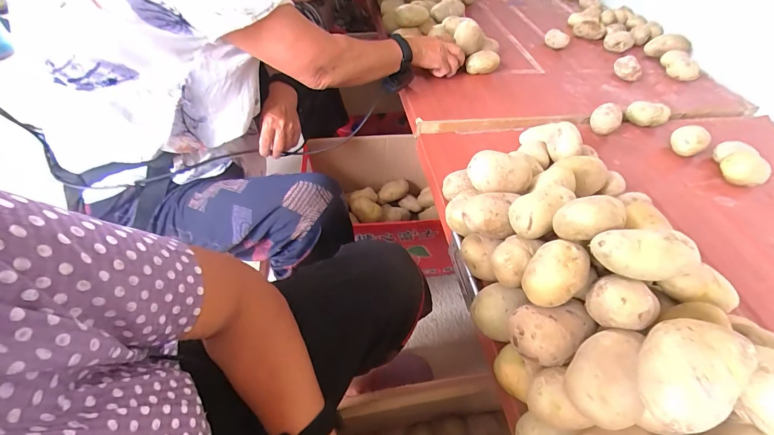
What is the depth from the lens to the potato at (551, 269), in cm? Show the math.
Opposite edges: (523, 273), (589, 273)
Real size across the view: about 6.5 cm
Apparent size = 589 - 523 = 66 px
Focal length: about 340 px
Depth = focal length * real size / apparent size = 340 * 6.5 / 66 = 33.5 cm
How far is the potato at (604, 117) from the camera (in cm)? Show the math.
Opposite edges: (589, 119), (623, 119)
Real size across the view: about 6.4 cm
Apparent size = 623 - 589 = 34 px
Depth = focal length * real size / apparent size = 340 * 6.4 / 34 = 64.0 cm
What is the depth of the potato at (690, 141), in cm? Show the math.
Opposite edges: (669, 139), (711, 139)
Real size across the view: about 7.7 cm
Apparent size = 711 - 669 = 42 px
Depth = focal length * real size / apparent size = 340 * 7.7 / 42 = 62.3 cm
